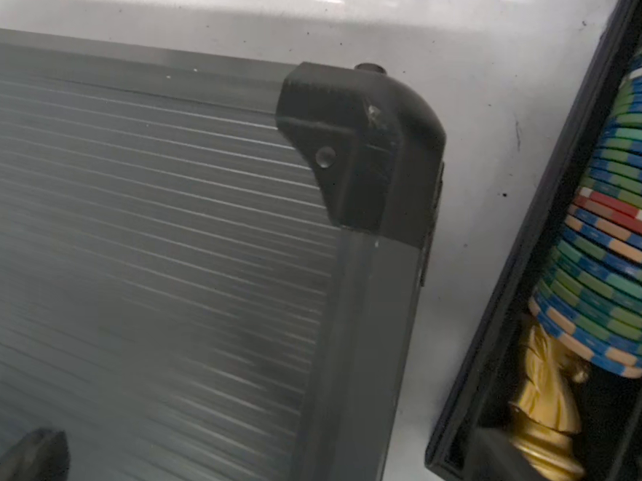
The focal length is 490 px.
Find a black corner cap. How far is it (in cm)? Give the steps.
Location: (359, 126)
Edge pixels: (277, 126), (441, 172)
Span in pixels = √((441 − 277)² + (172 − 126)²) = 170 px
Real span ≈ 5.0 cm
Depth = focal length × real span / span in pixels = 490 × 5.0 / 170 = 14.4 cm
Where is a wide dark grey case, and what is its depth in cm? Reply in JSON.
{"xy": [15, 232], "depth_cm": 17.6}
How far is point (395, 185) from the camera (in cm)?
13.7
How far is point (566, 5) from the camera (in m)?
0.238
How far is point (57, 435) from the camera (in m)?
0.090
